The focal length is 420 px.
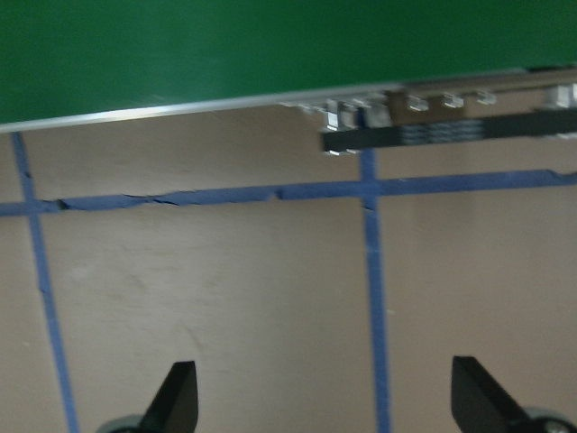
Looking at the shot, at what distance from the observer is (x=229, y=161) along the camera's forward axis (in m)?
0.285

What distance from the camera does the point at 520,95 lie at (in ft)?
0.813

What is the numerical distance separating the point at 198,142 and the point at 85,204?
101 mm

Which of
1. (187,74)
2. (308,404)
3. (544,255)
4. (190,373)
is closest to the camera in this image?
(190,373)

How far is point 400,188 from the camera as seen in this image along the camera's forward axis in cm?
26.9

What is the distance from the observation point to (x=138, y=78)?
215 millimetres

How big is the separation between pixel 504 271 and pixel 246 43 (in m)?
0.208

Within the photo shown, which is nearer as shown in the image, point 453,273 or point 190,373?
point 190,373

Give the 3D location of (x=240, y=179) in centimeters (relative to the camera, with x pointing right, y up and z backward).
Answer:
(-3.6, 2.5, -28.6)

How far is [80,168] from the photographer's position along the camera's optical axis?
30.5 centimetres

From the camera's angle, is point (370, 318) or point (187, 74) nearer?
point (187, 74)

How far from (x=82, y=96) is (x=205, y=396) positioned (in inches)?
9.02

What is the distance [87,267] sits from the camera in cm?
31.8

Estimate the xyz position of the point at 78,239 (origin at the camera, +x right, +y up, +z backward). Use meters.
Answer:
(-0.161, -0.018, -0.315)

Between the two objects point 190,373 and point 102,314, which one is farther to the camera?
point 102,314

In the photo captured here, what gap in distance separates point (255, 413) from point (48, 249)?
0.203 metres

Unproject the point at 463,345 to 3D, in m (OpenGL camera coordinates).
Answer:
(0.115, -0.086, -0.279)

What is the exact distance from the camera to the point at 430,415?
0.955 feet

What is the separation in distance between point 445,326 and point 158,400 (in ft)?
0.705

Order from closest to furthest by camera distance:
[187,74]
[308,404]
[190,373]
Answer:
[190,373] → [187,74] → [308,404]

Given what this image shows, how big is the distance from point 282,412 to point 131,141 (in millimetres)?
227

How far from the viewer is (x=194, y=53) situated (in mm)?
209

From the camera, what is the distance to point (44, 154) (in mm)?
308
